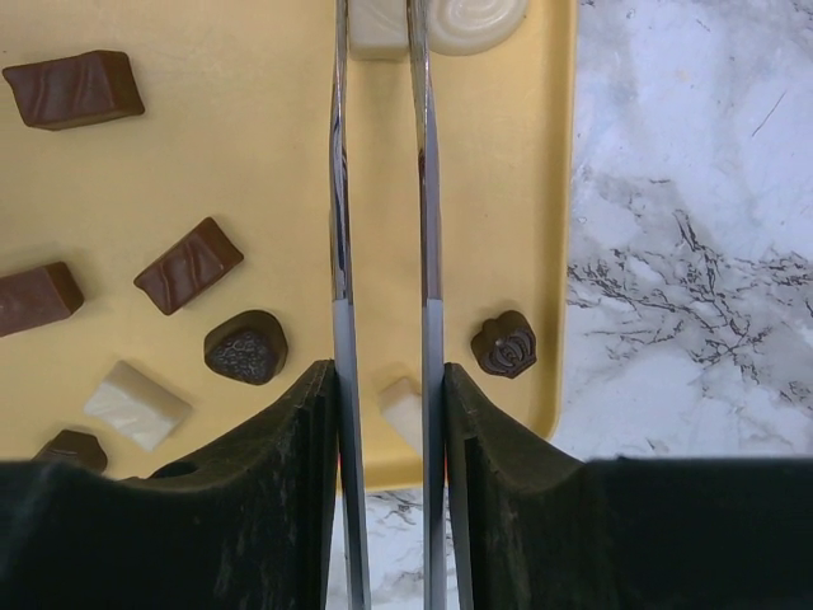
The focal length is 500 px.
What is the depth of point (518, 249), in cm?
20.5
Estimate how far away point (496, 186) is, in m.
0.196
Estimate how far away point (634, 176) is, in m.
0.201
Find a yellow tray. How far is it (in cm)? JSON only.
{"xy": [226, 145], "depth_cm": 18.4}
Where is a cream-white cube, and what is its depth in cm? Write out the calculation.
Position in the image: (128, 400)
Edges: (100, 384), (170, 430)
Span in pixels = √((170 - 100)² + (430 - 384)²) = 84 px
True span ≈ 3.3 cm
Distance = focal length · true span / span in pixels = 500 · 3.3 / 84 = 19.6 cm
